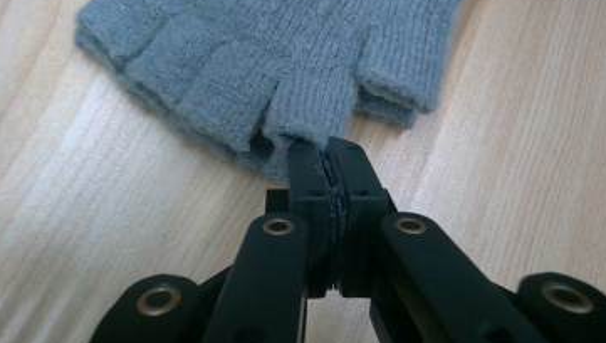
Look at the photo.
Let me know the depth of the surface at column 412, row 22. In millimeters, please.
134 mm
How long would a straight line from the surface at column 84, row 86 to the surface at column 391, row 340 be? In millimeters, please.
124 mm
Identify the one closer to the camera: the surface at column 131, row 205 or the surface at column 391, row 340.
the surface at column 391, row 340
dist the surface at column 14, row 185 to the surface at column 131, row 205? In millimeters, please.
37 mm
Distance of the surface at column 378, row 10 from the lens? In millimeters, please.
135 mm
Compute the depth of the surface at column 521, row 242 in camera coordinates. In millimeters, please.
133 mm
